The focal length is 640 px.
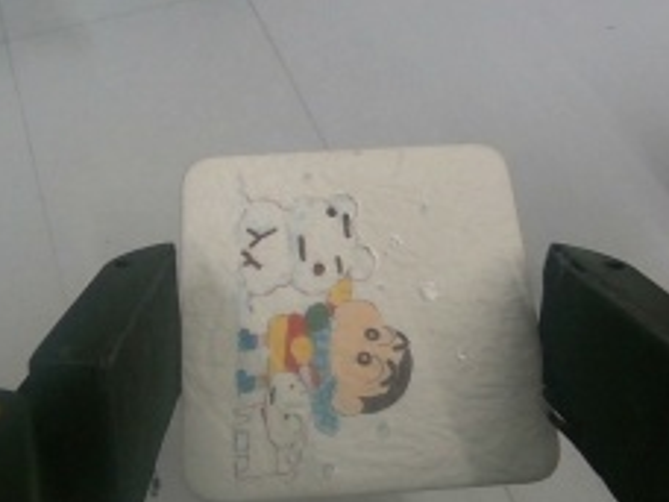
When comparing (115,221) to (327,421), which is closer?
(327,421)

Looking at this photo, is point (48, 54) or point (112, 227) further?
point (48, 54)

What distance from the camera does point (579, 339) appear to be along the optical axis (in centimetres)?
8.2

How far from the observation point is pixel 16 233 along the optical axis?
0.189 m

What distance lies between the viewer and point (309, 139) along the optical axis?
21.5 cm

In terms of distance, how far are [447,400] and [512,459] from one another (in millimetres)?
11

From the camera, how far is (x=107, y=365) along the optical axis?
0.064m

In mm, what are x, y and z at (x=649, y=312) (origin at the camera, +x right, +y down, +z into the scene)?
(35, 7, 73)

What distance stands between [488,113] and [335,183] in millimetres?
147

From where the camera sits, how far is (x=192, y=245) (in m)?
0.092

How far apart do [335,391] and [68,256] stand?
130 millimetres

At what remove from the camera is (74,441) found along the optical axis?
0.065 m

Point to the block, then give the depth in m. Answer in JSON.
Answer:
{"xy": [365, 324], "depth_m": 0.088}

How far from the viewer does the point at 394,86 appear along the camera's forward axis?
0.753 ft

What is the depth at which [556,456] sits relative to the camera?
0.279 ft

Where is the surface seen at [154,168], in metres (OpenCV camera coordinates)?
(-0.059, -0.027, 0.205)

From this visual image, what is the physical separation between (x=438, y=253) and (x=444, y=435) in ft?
0.083

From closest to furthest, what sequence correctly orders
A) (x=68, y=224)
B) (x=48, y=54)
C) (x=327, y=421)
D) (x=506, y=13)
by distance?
(x=327, y=421) < (x=68, y=224) < (x=48, y=54) < (x=506, y=13)
